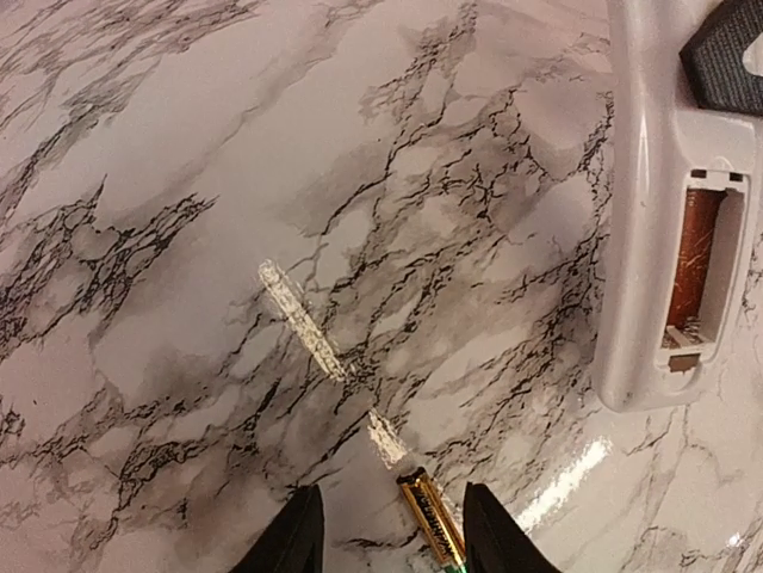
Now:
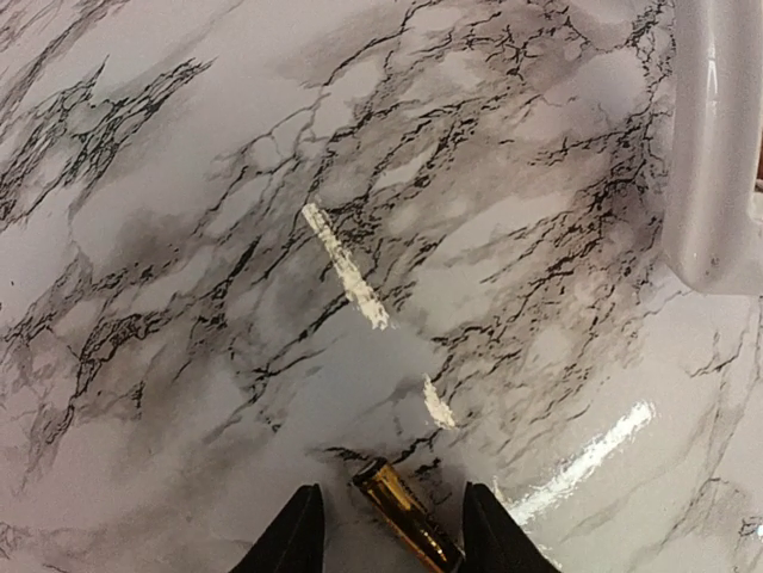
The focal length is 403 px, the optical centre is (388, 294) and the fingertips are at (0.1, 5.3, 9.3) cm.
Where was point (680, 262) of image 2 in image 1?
[602, 394]
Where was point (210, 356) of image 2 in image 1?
[246, 476]
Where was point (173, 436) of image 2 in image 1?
[218, 541]
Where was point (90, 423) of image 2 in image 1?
[135, 532]
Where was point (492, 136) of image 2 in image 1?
[466, 281]
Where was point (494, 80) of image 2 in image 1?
[466, 225]
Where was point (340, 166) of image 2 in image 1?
[342, 315]
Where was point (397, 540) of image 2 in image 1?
out of view
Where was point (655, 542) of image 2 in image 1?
out of view
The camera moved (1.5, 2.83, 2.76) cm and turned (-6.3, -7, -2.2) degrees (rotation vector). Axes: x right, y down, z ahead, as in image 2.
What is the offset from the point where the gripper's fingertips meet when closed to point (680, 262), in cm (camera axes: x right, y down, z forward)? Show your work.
Match in image 1: (602, 394)
Lens distortion: too large to triangulate
Depth ≈ 7.4 cm
Right of the camera ≈ 6.5 cm
Down from the camera ≈ -0.7 cm
From the fingertips = (right, down, depth) - fingertips = (6.5, -0.7, 7.4) - (0.1, 5.3, 9.3) = (6.4, -6.0, -1.9) cm
Between the fingers? no
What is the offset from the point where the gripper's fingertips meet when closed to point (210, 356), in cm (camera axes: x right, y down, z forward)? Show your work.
Match in image 1: (246, 476)
Lens distortion: significant, but it mostly cancels in the depth
With the camera's turn undone = (246, 476) rotated by (6.3, 7, 2.2) degrees = (298, 416)
Disparity in x = 298 - 210 = 88 px
Pixels from centre = 298 - 388 = -90 px
Depth = (focal length · move right - pixels from centre · move ahead) / disparity = (403 · 1.5 - (-90) · 2.76) / 88 = (604.5 - (-248.4)) / 88 = 852.9 / 88 = 9.7 cm
Right of the camera ≈ -4.6 cm
Down from the camera ≈ 1.6 cm
From the fingertips = (right, down, depth) - fingertips = (-4.6, 1.6, 9.7) - (0.1, 5.3, 9.3) = (-4.7, -3.7, 0.4) cm
Between the fingers? no
